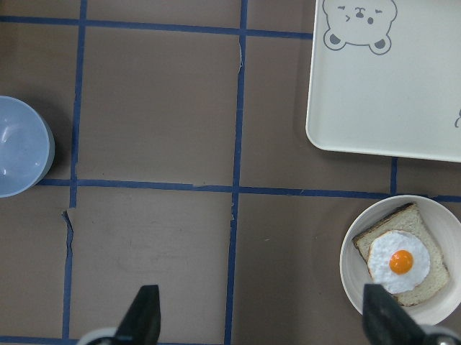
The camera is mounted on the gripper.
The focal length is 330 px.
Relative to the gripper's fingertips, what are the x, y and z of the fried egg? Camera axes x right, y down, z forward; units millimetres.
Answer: [225, 64, 314]
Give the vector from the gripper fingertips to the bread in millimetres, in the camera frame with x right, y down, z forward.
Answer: [241, 8, 327]
